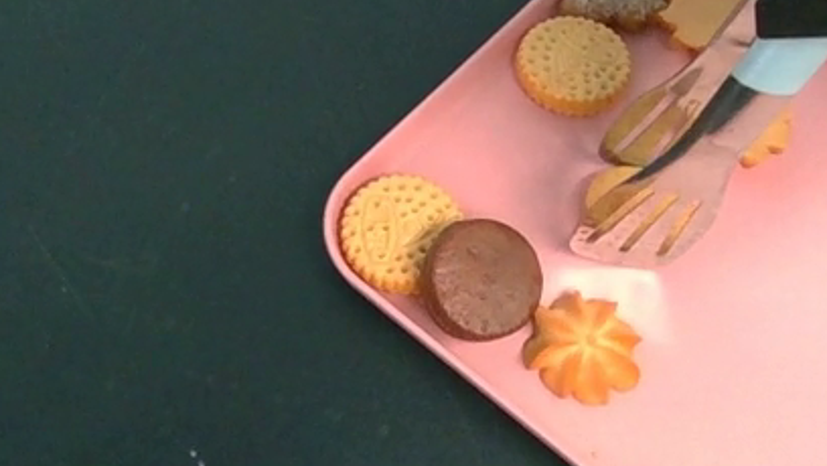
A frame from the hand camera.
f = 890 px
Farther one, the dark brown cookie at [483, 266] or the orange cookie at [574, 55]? The orange cookie
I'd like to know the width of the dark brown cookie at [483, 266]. 44 millimetres
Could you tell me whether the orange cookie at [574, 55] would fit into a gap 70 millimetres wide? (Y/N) Y
